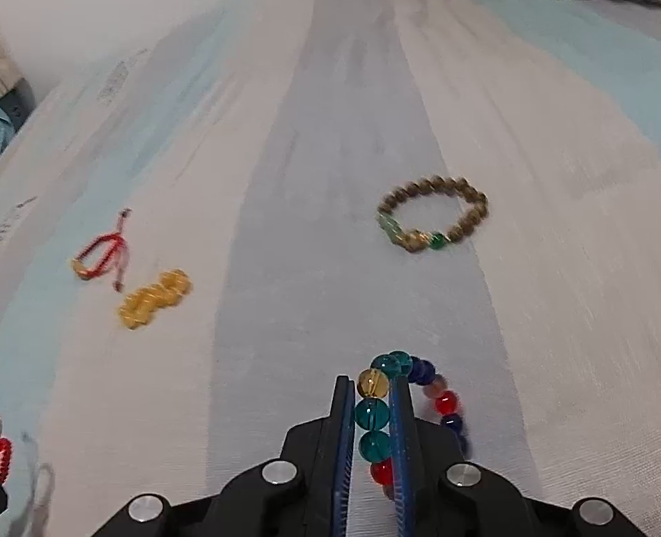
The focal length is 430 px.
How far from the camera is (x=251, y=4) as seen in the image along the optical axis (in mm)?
907

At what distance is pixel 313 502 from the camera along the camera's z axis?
0.069 m

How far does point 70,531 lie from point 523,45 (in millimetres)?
579

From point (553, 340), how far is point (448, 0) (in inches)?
25.90

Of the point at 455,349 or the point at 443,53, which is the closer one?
the point at 455,349

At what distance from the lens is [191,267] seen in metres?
0.289

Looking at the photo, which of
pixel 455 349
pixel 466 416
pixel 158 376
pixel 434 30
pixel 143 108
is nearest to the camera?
pixel 466 416

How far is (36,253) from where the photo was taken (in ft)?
1.410

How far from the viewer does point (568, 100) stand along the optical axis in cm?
28.7

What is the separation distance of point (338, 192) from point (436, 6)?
19.69 inches

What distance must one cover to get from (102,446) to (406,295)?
198mm

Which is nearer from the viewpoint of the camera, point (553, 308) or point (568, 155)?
point (553, 308)

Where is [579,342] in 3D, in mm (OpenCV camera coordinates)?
(109, 32, 164)

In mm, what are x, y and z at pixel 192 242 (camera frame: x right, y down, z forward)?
(-103, -20, 309)

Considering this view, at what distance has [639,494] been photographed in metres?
0.113

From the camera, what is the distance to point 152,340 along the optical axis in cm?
25.4

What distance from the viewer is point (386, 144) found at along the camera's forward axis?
12.44 inches
